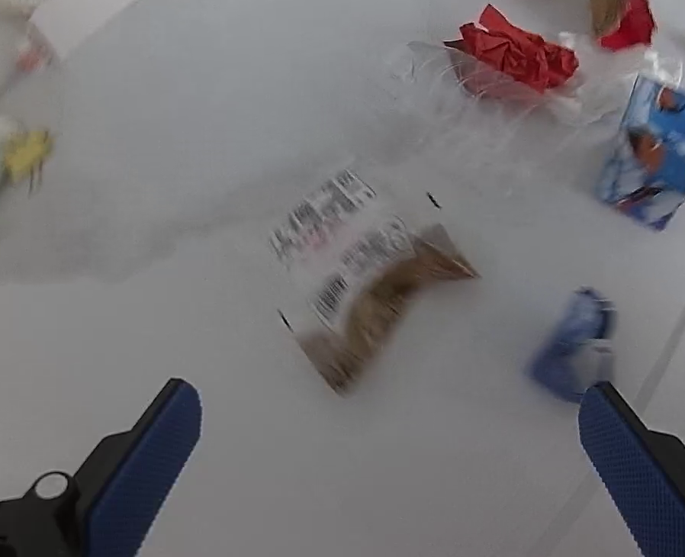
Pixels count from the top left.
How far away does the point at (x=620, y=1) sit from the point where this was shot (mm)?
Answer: 251
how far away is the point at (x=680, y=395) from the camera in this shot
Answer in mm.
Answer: 193
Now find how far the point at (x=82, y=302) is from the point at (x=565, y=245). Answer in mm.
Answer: 326
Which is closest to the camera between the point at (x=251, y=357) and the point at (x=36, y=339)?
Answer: point at (x=251, y=357)
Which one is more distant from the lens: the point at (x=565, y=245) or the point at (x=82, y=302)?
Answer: point at (x=82, y=302)
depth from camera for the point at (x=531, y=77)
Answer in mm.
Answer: 257
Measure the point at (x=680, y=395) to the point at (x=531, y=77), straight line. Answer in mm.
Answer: 208
